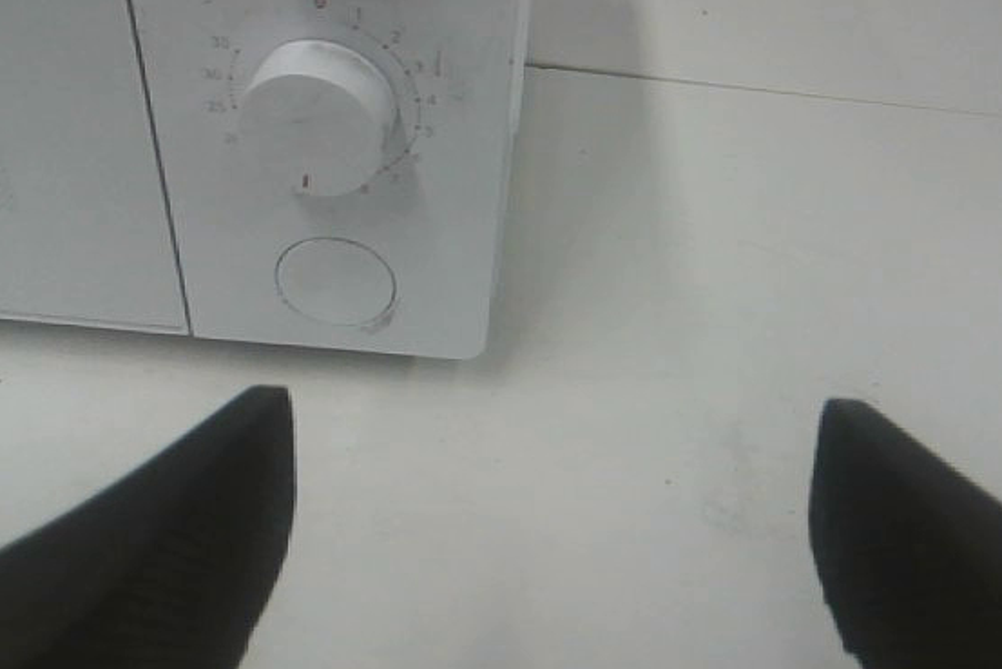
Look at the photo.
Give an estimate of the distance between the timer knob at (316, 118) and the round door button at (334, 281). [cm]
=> 6.6 centimeters
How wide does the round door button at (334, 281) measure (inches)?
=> 1.4 inches
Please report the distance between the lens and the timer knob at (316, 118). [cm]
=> 22.2 centimeters
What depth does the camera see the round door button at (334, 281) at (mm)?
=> 271 millimeters
